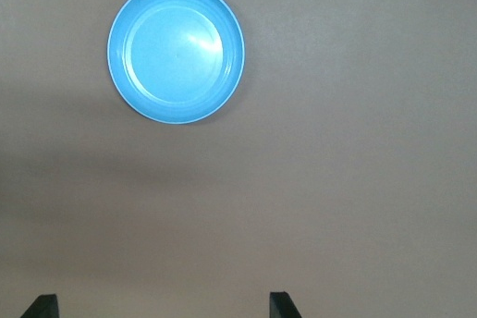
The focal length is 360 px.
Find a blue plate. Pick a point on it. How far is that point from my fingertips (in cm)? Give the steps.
Where the fingertips would meet: at (165, 298), depth ~ 16.4 cm
Blue plate: at (175, 37), depth ~ 52.1 cm
Forward = object depth - fingertip depth = 52.1 - 16.4 = 35.7 cm
Right of the fingertips ~ -0.9 cm
Down from the fingertips ~ -25.0 cm
Distance = sqrt(forward**2 + right**2 + down**2) = sqrt(35.7**2 + (-0.9)**2 + (-25.0)**2) = 43.6 cm
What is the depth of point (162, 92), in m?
0.543
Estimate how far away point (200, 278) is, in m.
0.633
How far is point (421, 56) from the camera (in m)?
0.512
